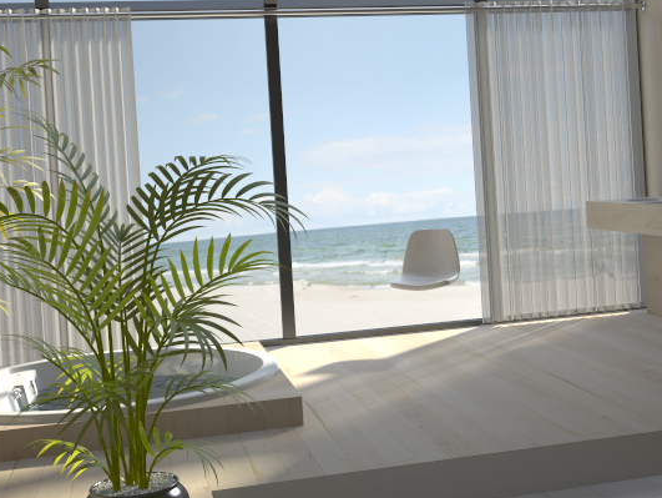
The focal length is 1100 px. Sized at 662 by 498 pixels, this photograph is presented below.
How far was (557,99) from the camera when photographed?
7.13 meters

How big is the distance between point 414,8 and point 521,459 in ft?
11.8

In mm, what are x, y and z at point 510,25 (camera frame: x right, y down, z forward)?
(1163, -1450, 7031)

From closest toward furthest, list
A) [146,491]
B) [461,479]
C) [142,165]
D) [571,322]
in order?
[146,491] < [461,479] < [571,322] < [142,165]

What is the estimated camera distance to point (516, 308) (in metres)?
7.17

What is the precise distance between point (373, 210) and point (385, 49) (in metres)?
2.53

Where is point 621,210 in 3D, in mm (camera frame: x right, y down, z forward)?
(1761, -231, 6569)

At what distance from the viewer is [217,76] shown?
17.0 m

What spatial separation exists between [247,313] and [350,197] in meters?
2.39

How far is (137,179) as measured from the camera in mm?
6664

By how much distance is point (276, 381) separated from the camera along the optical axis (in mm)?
5189

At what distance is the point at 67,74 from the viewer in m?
6.59

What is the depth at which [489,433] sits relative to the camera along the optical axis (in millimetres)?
4418

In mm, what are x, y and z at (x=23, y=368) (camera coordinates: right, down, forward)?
(-1586, 613, 5978)

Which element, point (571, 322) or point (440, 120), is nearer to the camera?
point (571, 322)

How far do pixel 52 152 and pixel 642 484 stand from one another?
3.98m

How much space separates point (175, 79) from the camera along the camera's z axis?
16.9m

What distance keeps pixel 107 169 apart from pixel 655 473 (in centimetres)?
376

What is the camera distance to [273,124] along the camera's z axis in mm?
6904

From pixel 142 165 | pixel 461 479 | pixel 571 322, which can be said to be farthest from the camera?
pixel 142 165

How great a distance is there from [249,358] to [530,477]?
2043 millimetres

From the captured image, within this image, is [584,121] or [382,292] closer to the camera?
[584,121]
